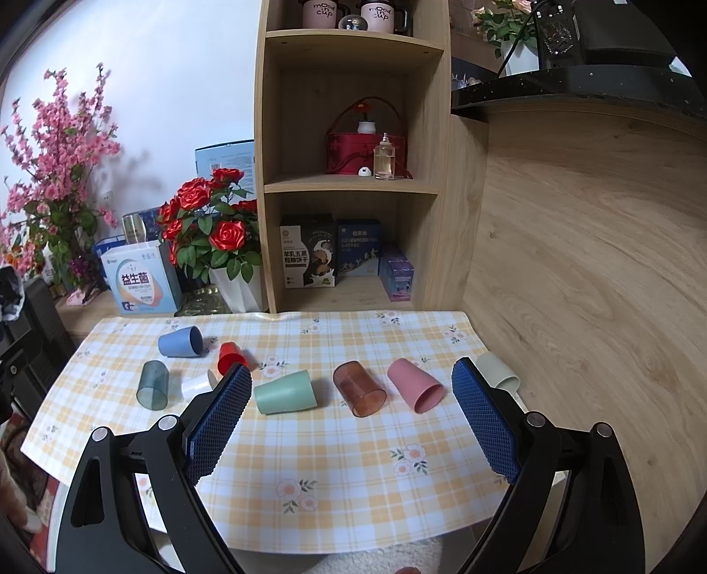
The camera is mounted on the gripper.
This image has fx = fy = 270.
**Question:** Would the pale grey cup seen at (498, 370) have to move rightward in the picture to reach its centre?
**Answer:** No

**Question:** If the camera image were flipped horizontally, on which side of the mint green cup seen at (285, 392) would the pink cup seen at (416, 385) appear, left or right?
**Answer:** Left

**Question:** Suppose a detector swapped the horizontal pixel positions of the pink cup seen at (416, 385) and the mint green cup seen at (285, 392), with x growing rightward. Would the x-value it gives the mint green cup seen at (285, 392) be too small or too large?
**Answer:** Too large

**Question:** Someone faces the lens and wants the brown translucent cup seen at (359, 387). Starting from the pale grey cup seen at (498, 370), which way should they reach, their left or right?
**Answer:** Right

